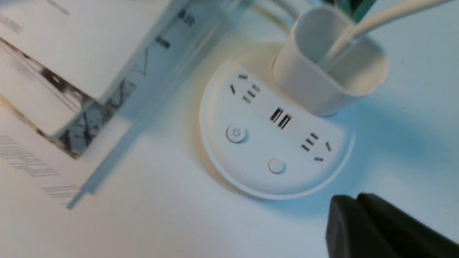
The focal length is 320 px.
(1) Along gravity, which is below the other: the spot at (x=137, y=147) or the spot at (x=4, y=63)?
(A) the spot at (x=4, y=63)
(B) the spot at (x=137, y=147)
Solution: B
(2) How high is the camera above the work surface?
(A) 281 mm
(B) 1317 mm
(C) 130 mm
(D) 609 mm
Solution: A
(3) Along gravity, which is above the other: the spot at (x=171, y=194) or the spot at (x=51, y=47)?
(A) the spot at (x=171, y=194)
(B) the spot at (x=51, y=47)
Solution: B
